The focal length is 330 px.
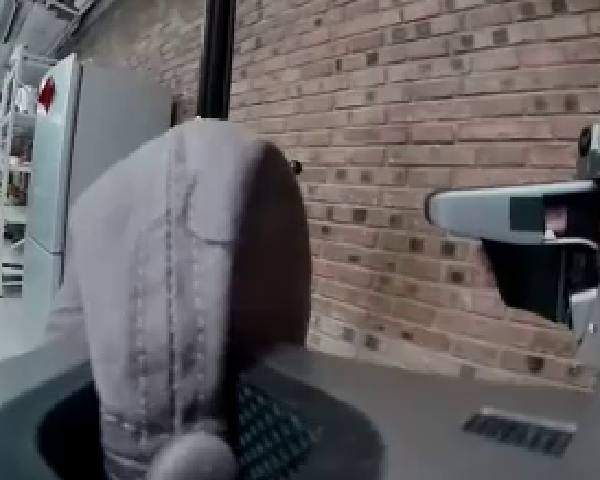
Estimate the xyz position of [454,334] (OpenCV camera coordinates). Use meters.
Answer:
(0.408, 0.248, 0.911)

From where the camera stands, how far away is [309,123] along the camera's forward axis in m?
1.12

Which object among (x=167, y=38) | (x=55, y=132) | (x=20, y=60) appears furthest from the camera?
(x=20, y=60)

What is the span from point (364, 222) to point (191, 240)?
99.1 centimetres

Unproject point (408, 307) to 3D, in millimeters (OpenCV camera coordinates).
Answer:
(301, 188, 976)

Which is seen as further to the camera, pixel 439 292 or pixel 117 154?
pixel 117 154

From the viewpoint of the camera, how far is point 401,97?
94.4cm

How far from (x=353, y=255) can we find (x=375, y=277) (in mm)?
91

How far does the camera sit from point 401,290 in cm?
98.6

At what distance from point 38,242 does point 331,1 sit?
61.59 inches

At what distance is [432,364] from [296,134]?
0.82 meters

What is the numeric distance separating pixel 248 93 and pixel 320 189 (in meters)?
0.52

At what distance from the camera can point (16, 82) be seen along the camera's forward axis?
1773 millimetres

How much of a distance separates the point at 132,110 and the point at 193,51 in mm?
490

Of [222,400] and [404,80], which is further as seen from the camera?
[404,80]

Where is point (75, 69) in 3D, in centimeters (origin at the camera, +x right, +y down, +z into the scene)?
(-85.8, -67.9, 98.2)

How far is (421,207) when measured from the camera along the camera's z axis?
94.5cm

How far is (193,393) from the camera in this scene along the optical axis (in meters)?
0.08

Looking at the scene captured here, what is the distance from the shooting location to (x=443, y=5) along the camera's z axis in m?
0.84

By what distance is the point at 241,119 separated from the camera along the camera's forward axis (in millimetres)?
1290

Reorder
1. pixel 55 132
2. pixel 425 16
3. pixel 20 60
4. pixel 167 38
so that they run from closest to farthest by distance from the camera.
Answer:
pixel 425 16 → pixel 55 132 → pixel 167 38 → pixel 20 60

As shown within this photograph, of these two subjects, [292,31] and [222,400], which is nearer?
[222,400]

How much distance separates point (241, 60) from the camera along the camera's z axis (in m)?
1.28
